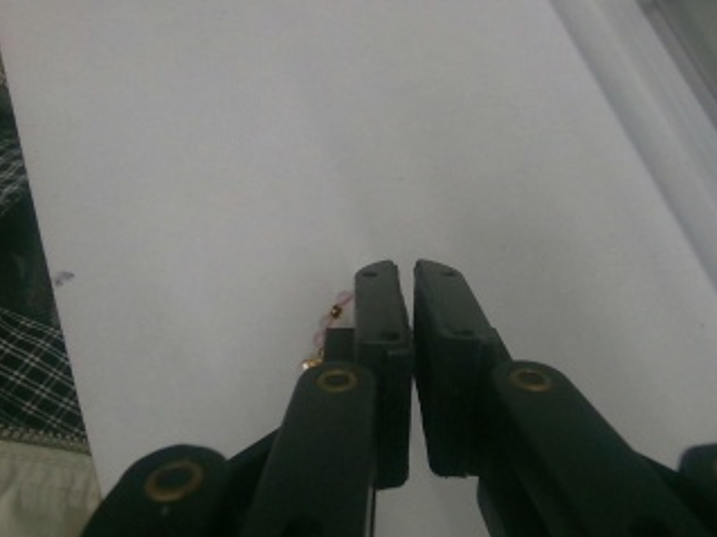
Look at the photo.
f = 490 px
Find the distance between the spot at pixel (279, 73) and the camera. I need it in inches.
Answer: 5.7 in
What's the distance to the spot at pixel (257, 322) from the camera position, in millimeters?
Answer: 127 mm
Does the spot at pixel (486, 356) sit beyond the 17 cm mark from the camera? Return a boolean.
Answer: false
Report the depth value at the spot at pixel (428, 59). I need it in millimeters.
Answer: 149 mm
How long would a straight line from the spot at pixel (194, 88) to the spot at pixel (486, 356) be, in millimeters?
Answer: 118 mm
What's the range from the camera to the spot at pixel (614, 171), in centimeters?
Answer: 14.2 cm
